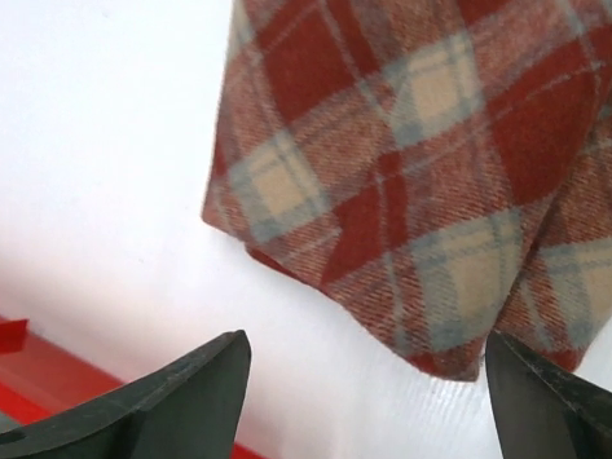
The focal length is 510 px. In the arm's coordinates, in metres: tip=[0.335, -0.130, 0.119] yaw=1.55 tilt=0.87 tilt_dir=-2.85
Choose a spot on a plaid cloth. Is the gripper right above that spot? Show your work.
Plaid cloth: at (466, 150)
Where the gripper would land: (410, 312)
Error right in the picture ≈ 0.018 m
Error up in the picture ≈ 0.064 m
Picture right, in the arm's axes = (cos(yaw), sin(yaw)) = (cos(1.55), sin(1.55)) = (0.021, 1.000)
Picture up, in the arm's axes = (-sin(yaw), cos(yaw)) = (-1.000, 0.021)
Move = error right × picture right + error up × picture up = 0.018 × (0.021, 1.000) + 0.064 × (-1.000, 0.021) = (-0.064, 0.019) m
Target = tip + move = (0.335, -0.130) + (-0.064, 0.019) = (0.271, -0.111) m
Length of the move = √((-0.064)² + 0.019²) = 0.067 m
Lined up (within 0.02 m)? 0.067 ≥ 0.02, so no
